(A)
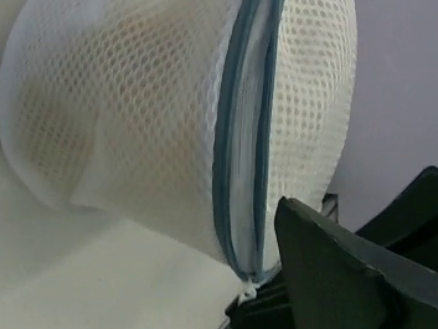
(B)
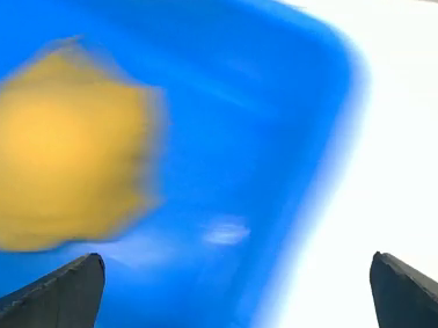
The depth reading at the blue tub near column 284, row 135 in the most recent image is 41.5 cm.
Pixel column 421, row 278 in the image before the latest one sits 9.1 cm from the camera.
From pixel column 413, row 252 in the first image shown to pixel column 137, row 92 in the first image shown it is 14.3 cm.
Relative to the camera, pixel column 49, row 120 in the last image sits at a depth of 37.8 cm.
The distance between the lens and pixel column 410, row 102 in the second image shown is 42.9 cm.
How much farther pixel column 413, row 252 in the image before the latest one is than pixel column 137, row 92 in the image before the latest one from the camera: 4.6 cm.
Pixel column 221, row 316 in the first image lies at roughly 50.0 cm from the camera.
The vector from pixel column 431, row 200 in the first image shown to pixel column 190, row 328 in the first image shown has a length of 27.7 cm.
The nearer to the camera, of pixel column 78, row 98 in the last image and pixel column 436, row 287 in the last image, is pixel column 436, row 287 in the last image.
